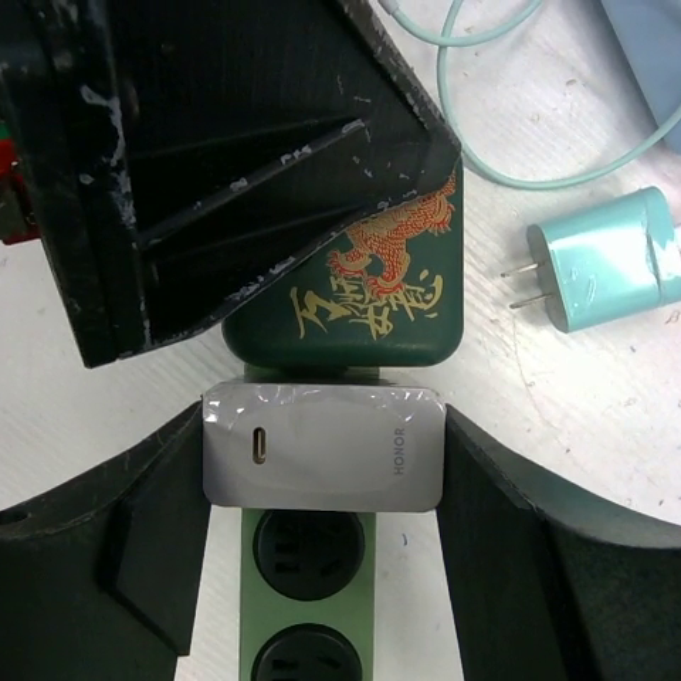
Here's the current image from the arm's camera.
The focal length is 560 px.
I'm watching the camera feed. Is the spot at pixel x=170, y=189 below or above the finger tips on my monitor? above
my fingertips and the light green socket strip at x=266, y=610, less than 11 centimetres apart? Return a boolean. true
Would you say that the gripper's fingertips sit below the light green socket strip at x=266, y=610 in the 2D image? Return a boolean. false
